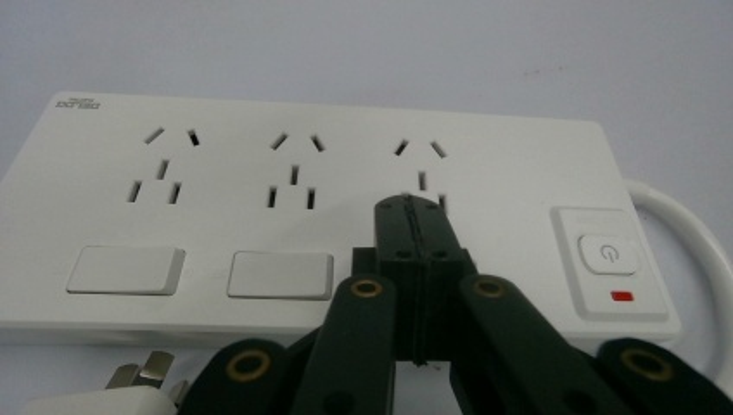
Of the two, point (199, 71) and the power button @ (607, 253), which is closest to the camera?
Closer: the power button @ (607, 253)
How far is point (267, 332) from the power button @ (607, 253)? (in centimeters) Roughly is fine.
~11 centimeters
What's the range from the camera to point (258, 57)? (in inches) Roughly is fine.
Roughly 8 inches.
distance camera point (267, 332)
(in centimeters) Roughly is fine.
10 centimeters, roughly.
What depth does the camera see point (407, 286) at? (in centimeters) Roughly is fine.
Point (407, 286) sits about 8 centimeters away.
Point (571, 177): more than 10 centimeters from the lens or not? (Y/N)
Y
